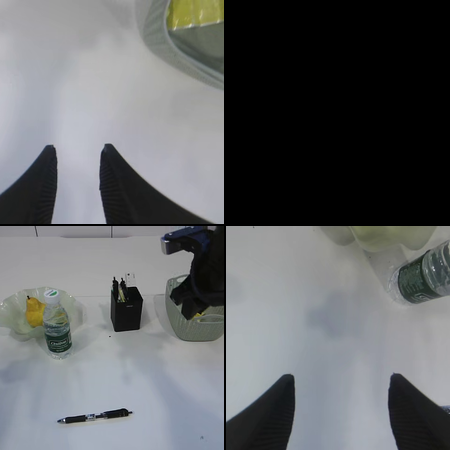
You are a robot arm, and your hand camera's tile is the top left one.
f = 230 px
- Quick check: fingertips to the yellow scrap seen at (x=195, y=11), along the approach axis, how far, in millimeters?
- Around 196 mm.
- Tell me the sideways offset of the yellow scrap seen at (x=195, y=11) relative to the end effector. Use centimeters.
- 14.7 cm right.
